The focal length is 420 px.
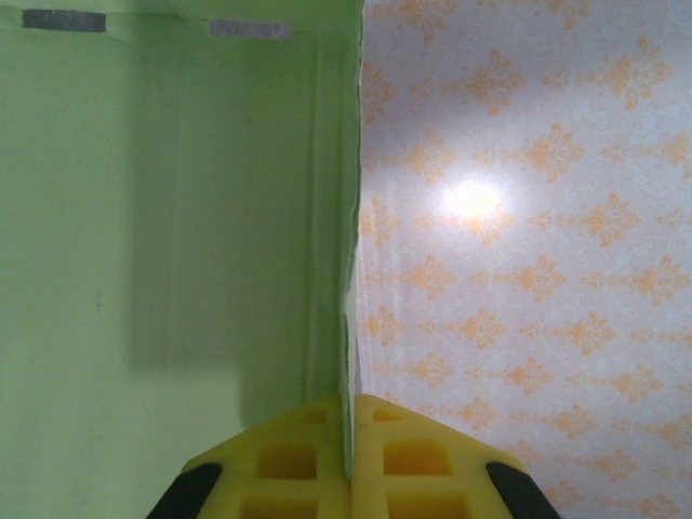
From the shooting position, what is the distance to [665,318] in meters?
0.47

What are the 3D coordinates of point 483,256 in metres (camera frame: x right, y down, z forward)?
(0.154, 0.001, 0.486)

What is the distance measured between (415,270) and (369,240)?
6.7 centimetres

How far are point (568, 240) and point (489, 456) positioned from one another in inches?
17.71

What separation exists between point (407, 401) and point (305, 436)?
56.4 centimetres

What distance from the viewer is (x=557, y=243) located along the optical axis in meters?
0.46

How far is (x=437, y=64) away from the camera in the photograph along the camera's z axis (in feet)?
1.34

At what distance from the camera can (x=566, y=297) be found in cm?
48.7

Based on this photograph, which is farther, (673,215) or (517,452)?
(517,452)

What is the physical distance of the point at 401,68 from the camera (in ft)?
1.37

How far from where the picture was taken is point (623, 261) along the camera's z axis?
455 millimetres

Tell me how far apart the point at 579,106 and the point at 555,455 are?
0.47m

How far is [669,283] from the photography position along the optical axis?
1.492 ft

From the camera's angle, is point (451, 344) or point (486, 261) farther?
point (451, 344)

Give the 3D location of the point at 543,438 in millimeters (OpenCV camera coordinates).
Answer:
(267, 253, 581)

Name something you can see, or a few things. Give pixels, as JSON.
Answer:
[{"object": "paper box", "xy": [162, 238]}]

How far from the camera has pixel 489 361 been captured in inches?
21.47

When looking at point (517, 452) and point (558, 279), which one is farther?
point (517, 452)
